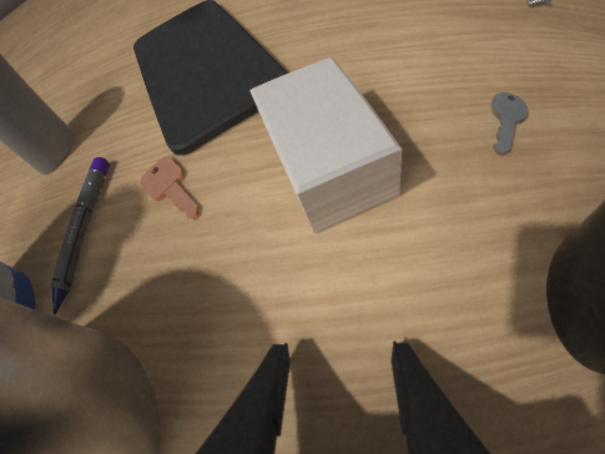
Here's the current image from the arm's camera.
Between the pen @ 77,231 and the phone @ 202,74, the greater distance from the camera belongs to the phone.
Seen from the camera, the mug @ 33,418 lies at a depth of 0.064 m.
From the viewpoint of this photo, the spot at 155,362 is 0.129 m away.
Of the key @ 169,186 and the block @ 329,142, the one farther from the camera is the key.
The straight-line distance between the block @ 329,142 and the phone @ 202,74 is 0.115 m.
